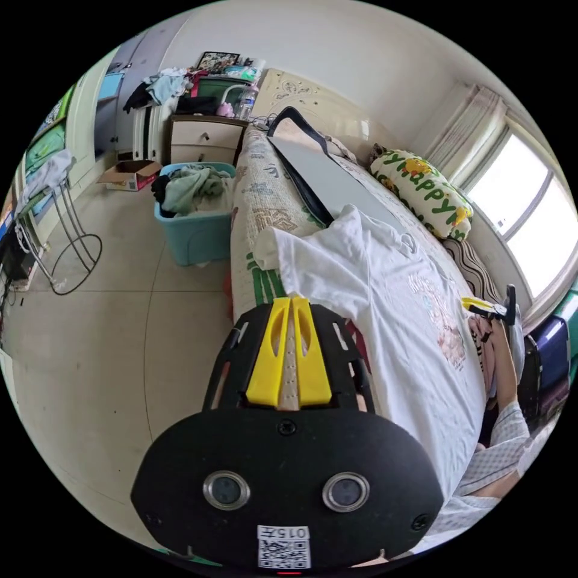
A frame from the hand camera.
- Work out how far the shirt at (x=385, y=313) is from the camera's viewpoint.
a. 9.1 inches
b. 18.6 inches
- a. 9.1 inches
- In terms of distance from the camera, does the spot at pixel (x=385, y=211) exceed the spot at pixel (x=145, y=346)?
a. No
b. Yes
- b. Yes
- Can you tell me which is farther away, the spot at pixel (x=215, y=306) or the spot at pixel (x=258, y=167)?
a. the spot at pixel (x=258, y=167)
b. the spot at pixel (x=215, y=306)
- b. the spot at pixel (x=215, y=306)
